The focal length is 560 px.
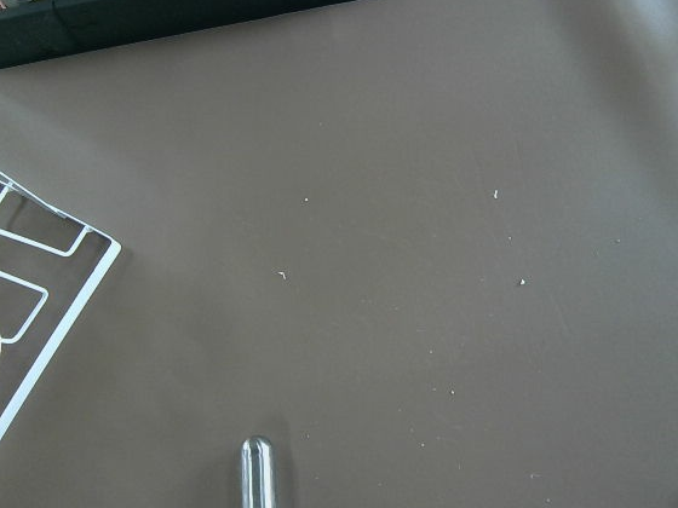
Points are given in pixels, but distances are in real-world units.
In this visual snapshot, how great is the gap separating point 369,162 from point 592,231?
17.7 centimetres

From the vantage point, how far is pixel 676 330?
0.405 m

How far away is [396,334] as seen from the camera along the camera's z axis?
0.409 m

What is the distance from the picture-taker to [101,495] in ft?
1.251

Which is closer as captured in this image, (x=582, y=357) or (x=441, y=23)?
(x=582, y=357)

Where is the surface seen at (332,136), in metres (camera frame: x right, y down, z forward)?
(-0.005, -0.096, 0.457)

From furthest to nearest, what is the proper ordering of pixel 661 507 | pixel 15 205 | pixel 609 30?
1. pixel 609 30
2. pixel 15 205
3. pixel 661 507

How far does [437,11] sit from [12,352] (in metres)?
0.439

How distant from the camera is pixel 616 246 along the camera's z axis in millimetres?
424

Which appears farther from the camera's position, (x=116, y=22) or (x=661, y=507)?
(x=116, y=22)

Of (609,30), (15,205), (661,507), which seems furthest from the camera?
(609,30)

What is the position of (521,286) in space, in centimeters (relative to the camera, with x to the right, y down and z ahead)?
(13.4, 2.4, 41.7)

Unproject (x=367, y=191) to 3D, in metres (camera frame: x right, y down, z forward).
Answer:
(0.022, -0.049, 0.442)

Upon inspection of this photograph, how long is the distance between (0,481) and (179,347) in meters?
0.150

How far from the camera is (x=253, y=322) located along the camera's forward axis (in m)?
0.413

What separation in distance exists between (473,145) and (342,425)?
239mm

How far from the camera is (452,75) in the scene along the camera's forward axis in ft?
1.542

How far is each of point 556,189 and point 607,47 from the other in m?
0.141

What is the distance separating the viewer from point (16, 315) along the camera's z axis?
0.418m

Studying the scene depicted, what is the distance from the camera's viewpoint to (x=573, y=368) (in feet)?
1.308

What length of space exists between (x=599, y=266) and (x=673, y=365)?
8.4 cm

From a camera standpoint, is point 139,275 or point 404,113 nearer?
point 139,275

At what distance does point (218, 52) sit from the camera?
48.2 cm
